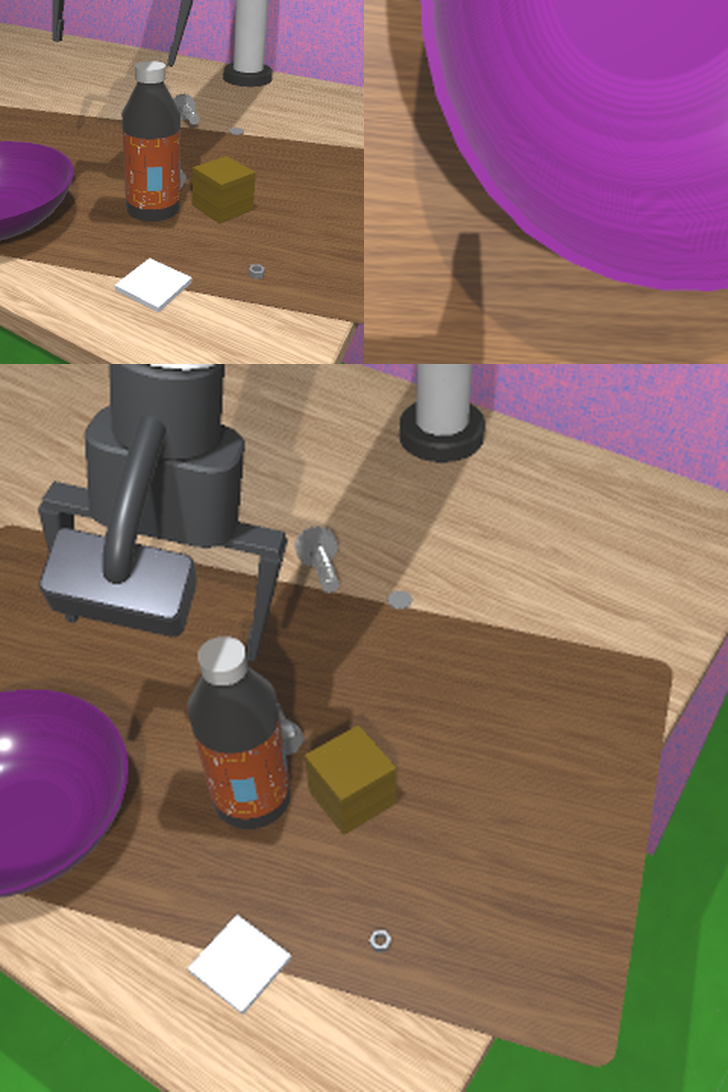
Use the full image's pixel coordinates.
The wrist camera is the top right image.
Operator: How far away does the bowl at (726, 36) sit from the point where this was shot?
Robot: The bowl at (726, 36) sits about 0.308 m away.
Operator: How far away does the spot at pixel (574, 16) sit from the point where this was shot?
Robot: The spot at pixel (574, 16) sits about 0.286 m away.
Operator: How far away does the spot at pixel (385, 248) sit from the point where this was shot?
Robot: The spot at pixel (385, 248) sits about 0.288 m away.
